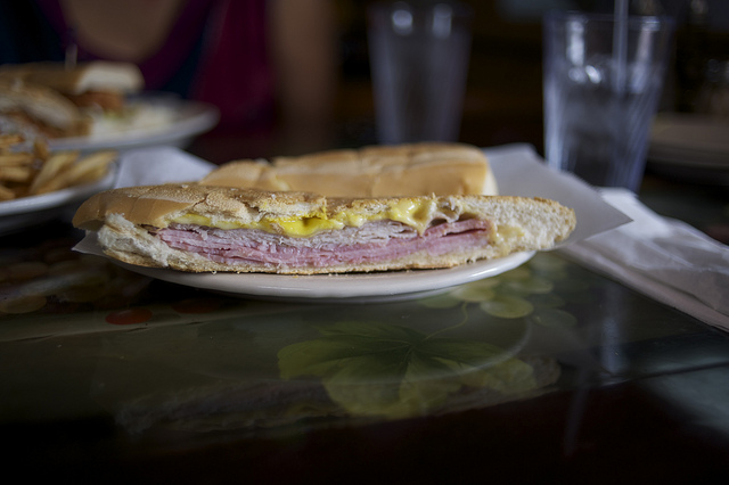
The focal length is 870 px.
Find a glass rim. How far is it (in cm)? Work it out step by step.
Position in the image: (607, 17)
Opposite edges: (545, 15), (674, 22)
Size in the image = √((674 − 545)² + (22 − 15)²) = 129 px
Real size ≈ 8.6 cm
Depth = focal length × real size ÷ size in the image = 870 × 8.6 ÷ 129 = 58.0 cm
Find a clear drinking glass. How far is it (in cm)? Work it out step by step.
Position in the image: (603, 93)
Opposite edges: (596, 185), (607, 14)
Size in the image = √((607 − 596)² + (185 − 14)²) = 171 px
Real size ≈ 11.8 cm
Depth = focal length × real size ÷ size in the image = 870 × 11.8 ÷ 171 = 60.0 cm
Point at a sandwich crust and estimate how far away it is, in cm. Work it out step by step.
Position in the image: (369, 171)
Opposite edges: (201, 182), (490, 169)
Size in the image = √((490 − 201)² + (182 − 169)²) = 289 px
Real size ≈ 15.8 cm
Depth = focal length × real size ÷ size in the image = 870 × 15.8 ÷ 289 = 47.6 cm
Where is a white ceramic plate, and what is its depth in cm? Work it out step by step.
Position in the image: (342, 282)
Opposite edges: (123, 265), (530, 255)
Size in the image = √((530 − 123)² + (265 − 255)²) = 407 px
Real size ≈ 18.2 cm
Depth = focal length × real size ÷ size in the image = 870 × 18.2 ÷ 407 = 38.9 cm
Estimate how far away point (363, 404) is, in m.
0.339
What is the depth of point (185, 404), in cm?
33.9
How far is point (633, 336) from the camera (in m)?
0.388
